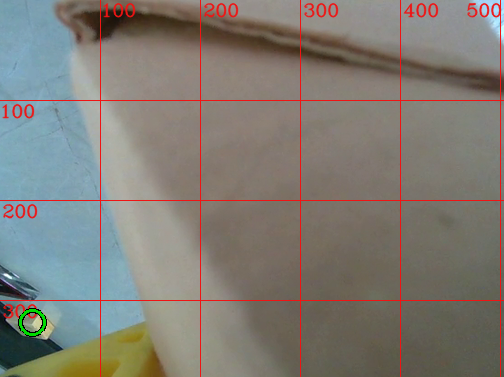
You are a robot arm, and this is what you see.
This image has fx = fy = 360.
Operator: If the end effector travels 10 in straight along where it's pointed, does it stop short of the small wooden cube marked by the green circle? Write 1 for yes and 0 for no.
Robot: 0
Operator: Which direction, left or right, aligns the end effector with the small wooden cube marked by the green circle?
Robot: left
